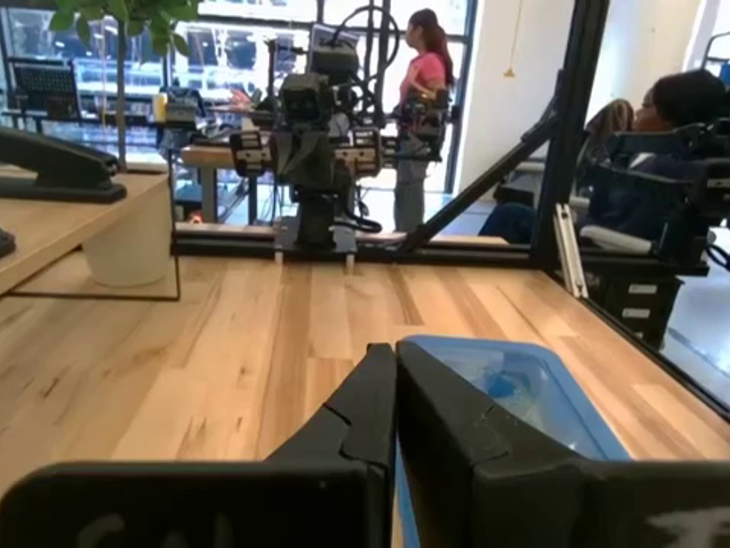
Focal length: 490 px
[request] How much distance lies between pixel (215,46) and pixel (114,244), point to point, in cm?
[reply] Roughly 374.9 cm in a straight line.
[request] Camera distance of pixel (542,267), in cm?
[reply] Somewhere near 79.4 cm.
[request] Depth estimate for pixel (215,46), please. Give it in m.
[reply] Estimated at 3.793 m.
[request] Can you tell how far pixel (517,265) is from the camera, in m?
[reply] Approximately 0.800 m.
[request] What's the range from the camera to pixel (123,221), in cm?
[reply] 57.4 cm from the camera.
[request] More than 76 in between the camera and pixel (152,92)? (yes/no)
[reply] yes
